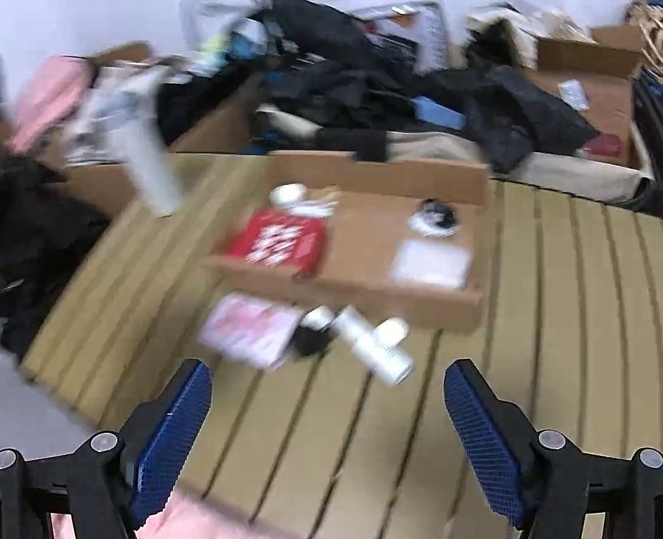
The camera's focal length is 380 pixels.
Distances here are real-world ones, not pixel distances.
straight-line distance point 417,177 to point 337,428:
34.1 cm
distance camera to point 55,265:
77.4 cm
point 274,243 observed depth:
48.5 cm
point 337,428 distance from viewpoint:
36.2 cm
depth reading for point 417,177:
51.0 cm
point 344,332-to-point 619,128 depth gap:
11.5 cm
